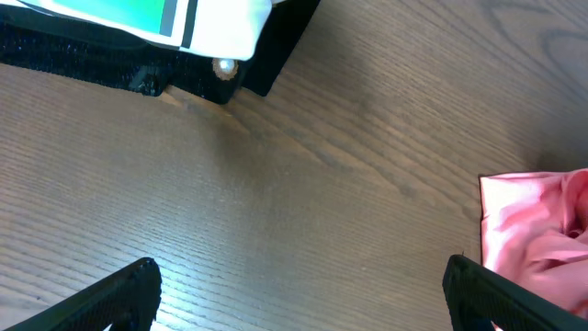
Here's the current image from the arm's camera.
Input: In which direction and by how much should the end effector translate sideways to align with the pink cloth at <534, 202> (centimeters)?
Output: I'd say 27.0 centimeters to the right.
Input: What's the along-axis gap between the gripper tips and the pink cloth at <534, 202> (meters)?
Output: Roughly 0.213 meters.
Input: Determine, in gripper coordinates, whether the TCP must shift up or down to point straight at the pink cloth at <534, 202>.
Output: Shift down.
